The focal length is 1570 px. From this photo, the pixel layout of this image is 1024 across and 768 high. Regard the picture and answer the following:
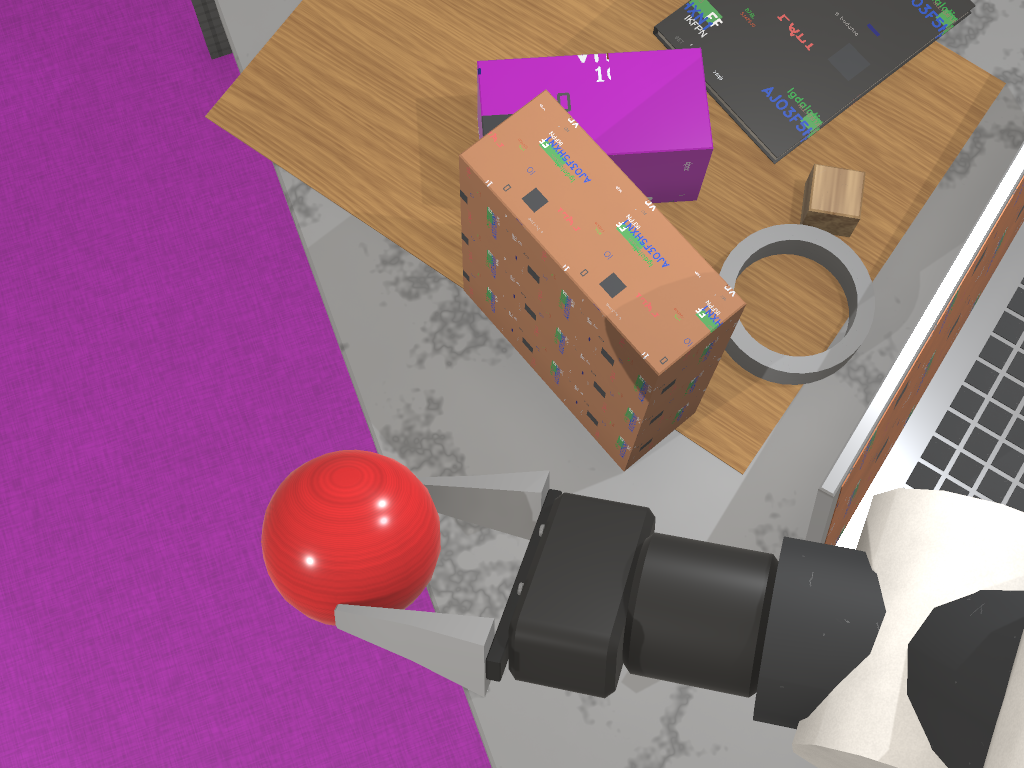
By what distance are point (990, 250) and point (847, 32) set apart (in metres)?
0.25

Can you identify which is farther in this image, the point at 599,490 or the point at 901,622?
the point at 599,490

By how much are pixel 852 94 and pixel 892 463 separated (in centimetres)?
24.6

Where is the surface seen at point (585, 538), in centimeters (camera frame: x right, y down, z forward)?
(2.9, 6.2, 62.9)

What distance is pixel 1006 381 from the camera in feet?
3.15

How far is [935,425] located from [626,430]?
8.08 inches

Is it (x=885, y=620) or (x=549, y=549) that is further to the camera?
(x=549, y=549)

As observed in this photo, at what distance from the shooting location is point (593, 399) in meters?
0.90

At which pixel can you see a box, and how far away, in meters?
(590, 279), 0.774 meters

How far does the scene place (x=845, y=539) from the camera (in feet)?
3.05

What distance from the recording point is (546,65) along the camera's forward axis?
942 mm

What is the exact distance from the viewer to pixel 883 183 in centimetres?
100.8

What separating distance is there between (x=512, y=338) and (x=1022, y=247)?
32.7 centimetres

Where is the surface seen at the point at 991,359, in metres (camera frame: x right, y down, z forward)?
(0.294, -0.015, 0.963)

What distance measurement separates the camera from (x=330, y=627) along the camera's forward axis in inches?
61.39

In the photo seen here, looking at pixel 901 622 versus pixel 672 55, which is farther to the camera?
pixel 672 55

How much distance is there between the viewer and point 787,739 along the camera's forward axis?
2.976 feet

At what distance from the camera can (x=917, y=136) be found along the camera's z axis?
1018 mm
